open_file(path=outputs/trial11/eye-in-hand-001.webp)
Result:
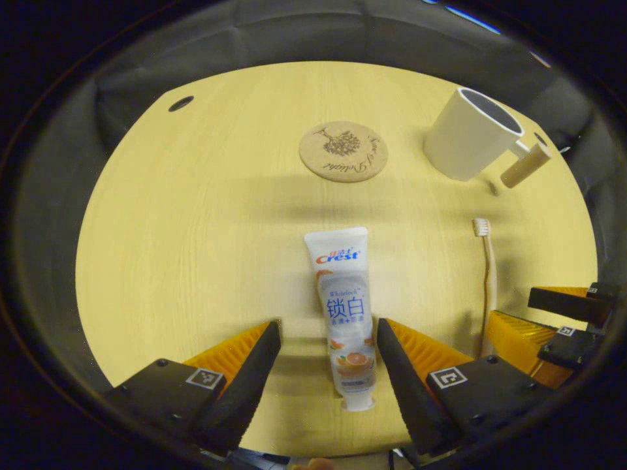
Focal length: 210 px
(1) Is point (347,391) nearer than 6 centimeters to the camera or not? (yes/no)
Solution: no
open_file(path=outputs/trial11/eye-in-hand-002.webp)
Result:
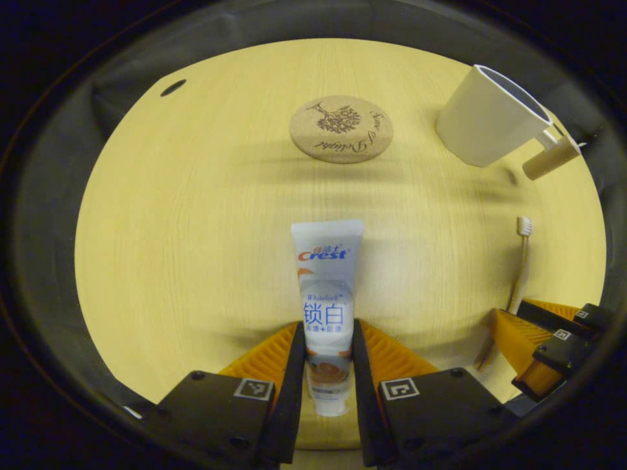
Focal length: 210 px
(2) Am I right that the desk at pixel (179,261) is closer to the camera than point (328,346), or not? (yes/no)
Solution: no
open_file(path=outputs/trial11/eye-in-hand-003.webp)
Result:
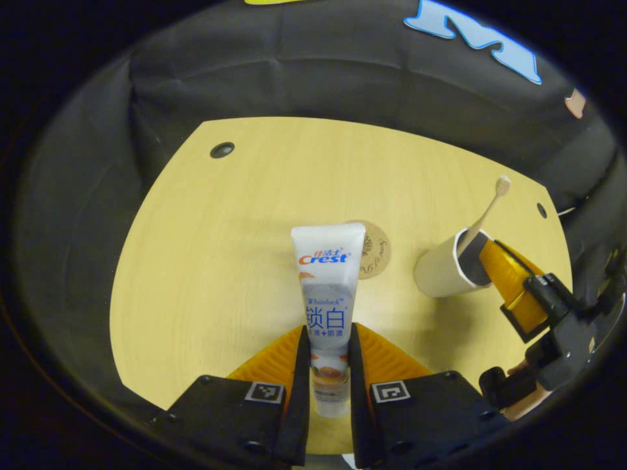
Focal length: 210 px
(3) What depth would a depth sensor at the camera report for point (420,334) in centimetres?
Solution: 25.4 centimeters, roughly.
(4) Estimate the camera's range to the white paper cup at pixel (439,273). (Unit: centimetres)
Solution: It's roughly 22.9 centimeters from the lens.
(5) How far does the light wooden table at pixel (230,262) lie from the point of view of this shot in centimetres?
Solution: That's 30.4 centimeters.
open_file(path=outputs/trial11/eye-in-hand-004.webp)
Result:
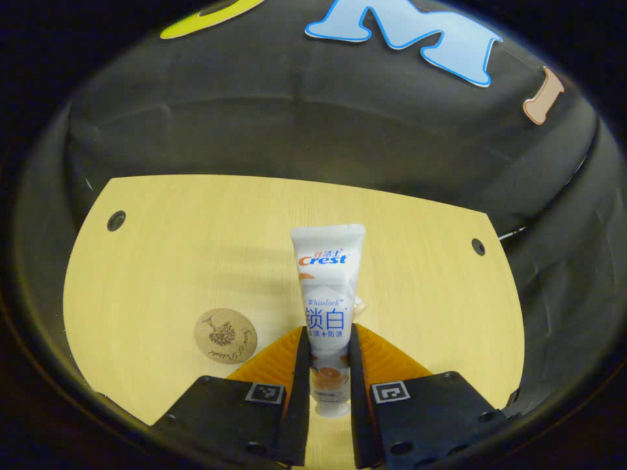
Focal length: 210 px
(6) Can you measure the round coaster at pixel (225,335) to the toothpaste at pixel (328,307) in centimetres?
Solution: Straight line: 23.5 centimeters.
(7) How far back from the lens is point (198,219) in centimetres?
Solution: 35.2 centimeters.
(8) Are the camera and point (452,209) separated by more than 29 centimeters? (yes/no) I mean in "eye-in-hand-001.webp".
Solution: no
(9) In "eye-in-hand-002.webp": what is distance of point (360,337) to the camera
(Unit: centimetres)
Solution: Around 9.9 centimeters.
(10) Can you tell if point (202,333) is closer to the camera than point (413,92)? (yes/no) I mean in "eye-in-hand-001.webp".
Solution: yes
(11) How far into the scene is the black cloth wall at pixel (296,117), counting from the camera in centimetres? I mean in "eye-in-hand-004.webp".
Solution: It's 35.5 centimeters away.
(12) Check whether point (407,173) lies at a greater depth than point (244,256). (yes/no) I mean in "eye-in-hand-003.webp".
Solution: yes
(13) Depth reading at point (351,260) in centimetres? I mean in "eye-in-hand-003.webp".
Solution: Approximately 11.3 centimeters.
